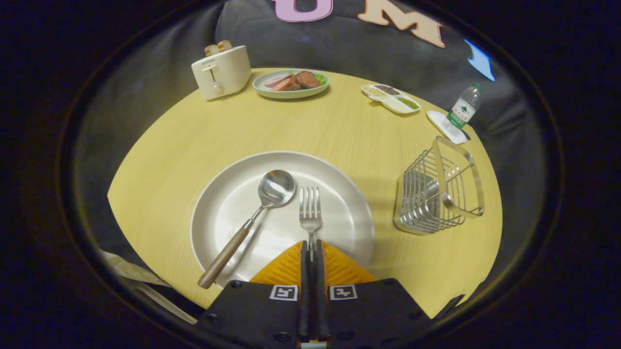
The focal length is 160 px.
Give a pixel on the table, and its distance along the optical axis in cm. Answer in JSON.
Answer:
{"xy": [339, 126], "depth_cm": 29.2}

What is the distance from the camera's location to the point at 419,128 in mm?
310

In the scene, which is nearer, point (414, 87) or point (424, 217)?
point (424, 217)

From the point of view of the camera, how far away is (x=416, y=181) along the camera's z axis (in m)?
0.177

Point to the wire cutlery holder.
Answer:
(438, 191)

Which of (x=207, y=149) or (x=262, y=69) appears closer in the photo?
(x=207, y=149)

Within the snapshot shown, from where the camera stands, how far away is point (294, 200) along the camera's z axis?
205 millimetres

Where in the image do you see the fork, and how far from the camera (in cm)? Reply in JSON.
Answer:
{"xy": [310, 214], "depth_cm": 19.0}

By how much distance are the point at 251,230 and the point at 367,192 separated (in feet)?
0.567

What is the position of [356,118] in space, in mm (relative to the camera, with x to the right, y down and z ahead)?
(92, -153, 308)

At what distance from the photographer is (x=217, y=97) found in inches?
13.79

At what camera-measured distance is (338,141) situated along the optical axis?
27.3 centimetres

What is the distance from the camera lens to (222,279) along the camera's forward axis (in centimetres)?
12.6

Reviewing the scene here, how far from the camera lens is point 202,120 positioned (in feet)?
1.003

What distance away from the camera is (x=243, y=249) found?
16.8 cm

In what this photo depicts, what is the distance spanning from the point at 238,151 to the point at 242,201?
0.113 metres

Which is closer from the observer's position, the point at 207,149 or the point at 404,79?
the point at 207,149

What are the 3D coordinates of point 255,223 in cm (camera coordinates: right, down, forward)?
(-7.3, 6.3, 18.6)

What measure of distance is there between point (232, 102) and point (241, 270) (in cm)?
43.7

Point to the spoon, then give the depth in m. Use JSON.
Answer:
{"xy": [252, 218], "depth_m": 0.178}

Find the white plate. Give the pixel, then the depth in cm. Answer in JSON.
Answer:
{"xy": [213, 204], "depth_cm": 18.3}

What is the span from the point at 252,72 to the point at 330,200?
64.2 centimetres
